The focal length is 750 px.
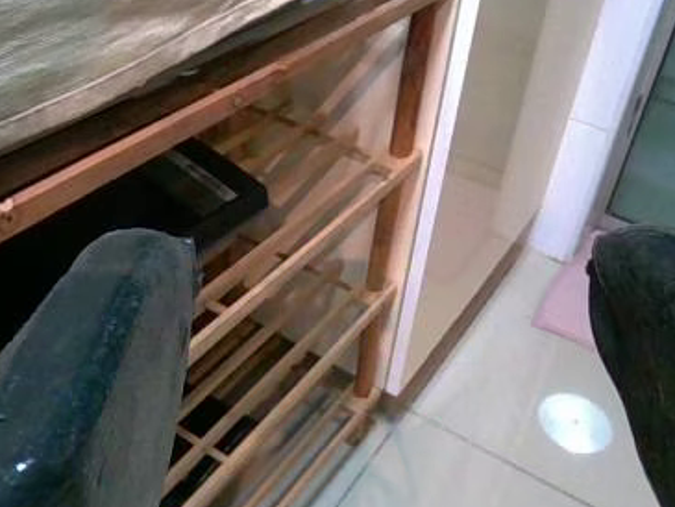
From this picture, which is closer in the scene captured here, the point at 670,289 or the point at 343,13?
the point at 670,289

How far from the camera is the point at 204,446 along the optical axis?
68.9 centimetres

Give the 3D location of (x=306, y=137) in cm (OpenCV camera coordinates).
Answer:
(-3.5, -12.3, 79.2)

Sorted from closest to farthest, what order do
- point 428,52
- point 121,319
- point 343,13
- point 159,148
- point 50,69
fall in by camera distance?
1. point 121,319
2. point 50,69
3. point 159,148
4. point 343,13
5. point 428,52

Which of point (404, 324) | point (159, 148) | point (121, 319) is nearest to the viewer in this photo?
point (121, 319)

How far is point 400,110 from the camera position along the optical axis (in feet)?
2.432

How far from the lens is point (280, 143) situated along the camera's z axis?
785 millimetres

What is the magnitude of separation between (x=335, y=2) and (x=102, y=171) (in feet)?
0.866

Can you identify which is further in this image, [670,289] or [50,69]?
[50,69]

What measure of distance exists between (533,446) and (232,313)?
0.640 m

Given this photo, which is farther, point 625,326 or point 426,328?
point 426,328

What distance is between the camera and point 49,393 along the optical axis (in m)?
0.062

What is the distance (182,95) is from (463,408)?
0.790 metres

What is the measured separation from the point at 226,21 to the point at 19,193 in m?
0.162

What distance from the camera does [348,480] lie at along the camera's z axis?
1.001m

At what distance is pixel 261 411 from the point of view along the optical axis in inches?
31.67

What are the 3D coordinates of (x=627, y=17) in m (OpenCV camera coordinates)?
(0.446, -0.362, 1.116)

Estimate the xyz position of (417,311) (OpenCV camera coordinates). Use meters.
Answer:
(0.096, 0.072, 0.914)

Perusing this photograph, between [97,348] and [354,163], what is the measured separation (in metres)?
0.717

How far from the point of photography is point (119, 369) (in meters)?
0.067

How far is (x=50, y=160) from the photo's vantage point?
0.367m

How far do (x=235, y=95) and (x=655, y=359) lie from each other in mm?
392

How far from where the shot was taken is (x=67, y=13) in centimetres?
33.5
